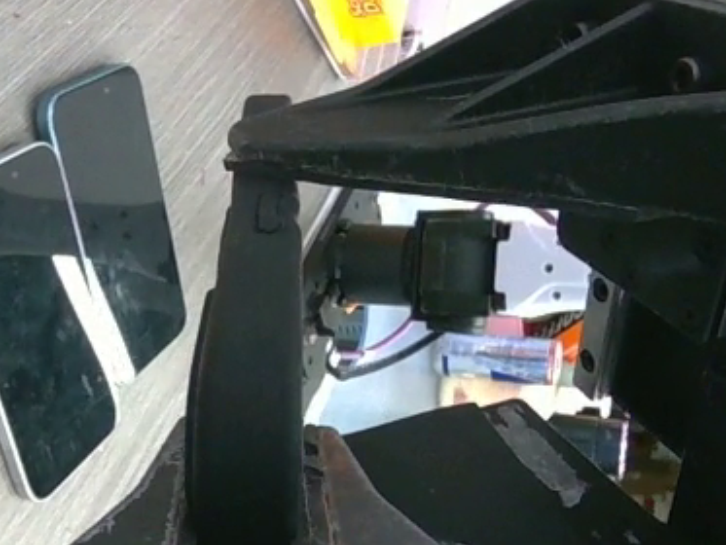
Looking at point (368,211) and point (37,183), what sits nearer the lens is point (37,183).
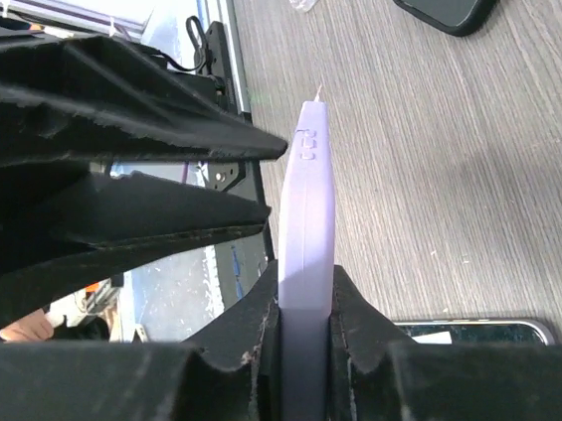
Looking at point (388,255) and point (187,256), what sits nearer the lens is point (388,255).
